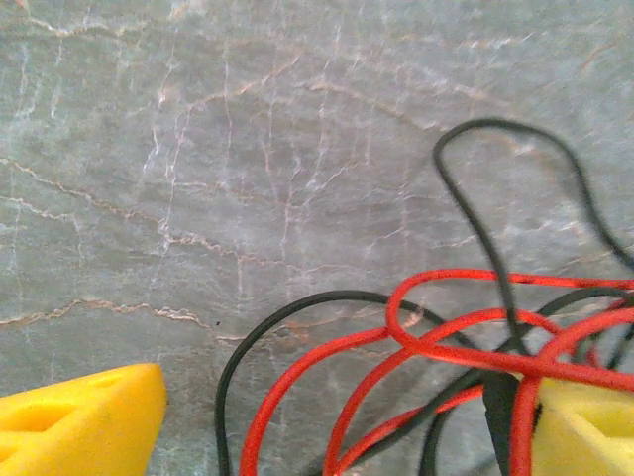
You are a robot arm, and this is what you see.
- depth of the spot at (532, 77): 17.3 cm.
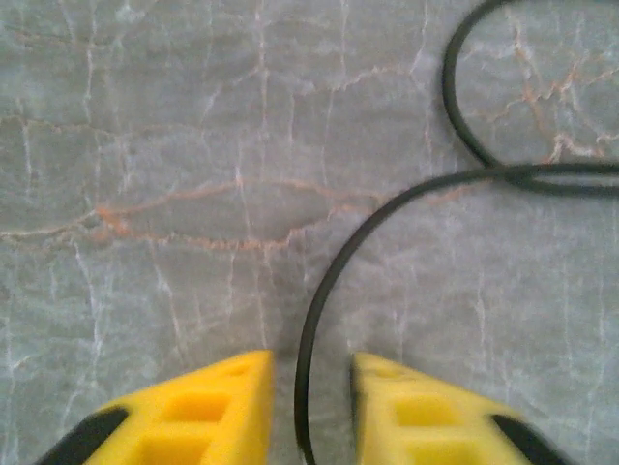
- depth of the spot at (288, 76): 10.3 cm.
